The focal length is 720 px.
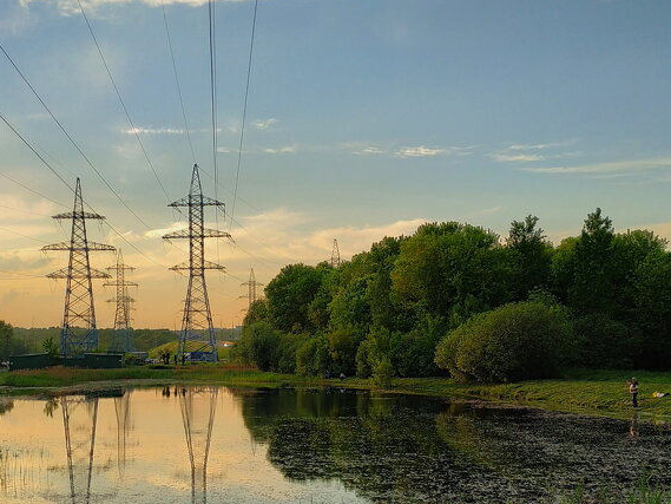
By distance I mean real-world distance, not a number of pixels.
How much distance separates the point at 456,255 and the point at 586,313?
13.4m

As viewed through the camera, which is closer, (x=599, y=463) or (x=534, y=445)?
(x=599, y=463)

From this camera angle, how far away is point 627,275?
7521cm

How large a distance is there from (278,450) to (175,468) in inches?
229

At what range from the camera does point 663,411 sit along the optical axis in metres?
41.9

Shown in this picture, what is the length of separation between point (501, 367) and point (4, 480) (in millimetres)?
46692

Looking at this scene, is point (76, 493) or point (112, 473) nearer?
point (76, 493)

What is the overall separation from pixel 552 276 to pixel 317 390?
27417 millimetres

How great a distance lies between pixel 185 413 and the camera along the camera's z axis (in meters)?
43.5

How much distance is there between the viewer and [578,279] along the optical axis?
246ft

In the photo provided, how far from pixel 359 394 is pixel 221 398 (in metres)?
12.3

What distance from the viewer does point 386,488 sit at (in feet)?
64.1

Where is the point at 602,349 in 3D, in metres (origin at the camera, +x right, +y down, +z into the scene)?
(23.67, 9.15, 68.53)

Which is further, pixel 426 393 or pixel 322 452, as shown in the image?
pixel 426 393

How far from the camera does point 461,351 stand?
6229cm

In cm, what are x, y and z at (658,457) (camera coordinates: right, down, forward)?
(1105, 721, 2612)

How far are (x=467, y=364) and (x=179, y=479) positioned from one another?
145ft

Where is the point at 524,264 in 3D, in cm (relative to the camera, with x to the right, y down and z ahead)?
(1940, 173, 7962)

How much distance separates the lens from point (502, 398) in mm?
56190

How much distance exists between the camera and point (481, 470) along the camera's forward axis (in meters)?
22.7

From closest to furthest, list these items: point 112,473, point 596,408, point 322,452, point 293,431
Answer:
1. point 112,473
2. point 322,452
3. point 293,431
4. point 596,408

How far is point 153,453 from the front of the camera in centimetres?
2581

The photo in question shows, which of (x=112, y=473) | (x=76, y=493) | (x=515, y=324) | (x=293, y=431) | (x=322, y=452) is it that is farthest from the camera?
(x=515, y=324)
